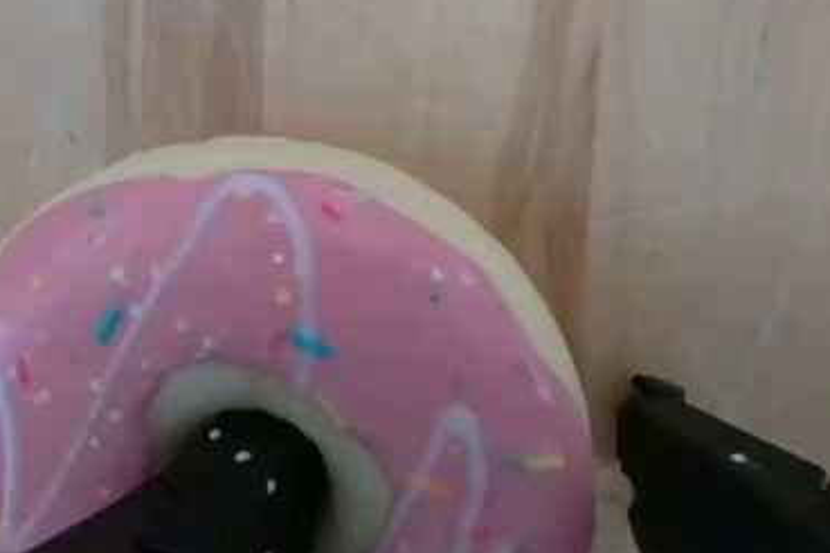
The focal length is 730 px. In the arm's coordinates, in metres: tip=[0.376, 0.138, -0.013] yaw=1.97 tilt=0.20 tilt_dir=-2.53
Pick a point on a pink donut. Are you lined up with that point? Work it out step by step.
Pink donut: at (417, 374)
Spot straight below the gripper: (468, 408)
Gap right in the image ≈ -0.008 m
Gap up in the image ≈ 0.013 m
Image right, in the arm's axes = (cos(yaw), sin(yaw)) = (cos(1.97), sin(1.97)) = (-0.389, 0.921)
Image up, in the arm's axes = (-sin(yaw), cos(yaw)) = (-0.921, -0.389)
Move = gap right * image right + gap up * image up = -0.008 * (-0.389, 0.921) + 0.013 * (-0.921, -0.389) = (-0.009, -0.012) m
Target = tip + move = (0.376, 0.138) + (-0.009, -0.012) = (0.367, 0.126) m
Length of the move = sqrt((-0.009)^2 + (-0.012)^2) = 0.015 m
Lined up (within 0.02 m)? 0.015 < 0.02, so yes
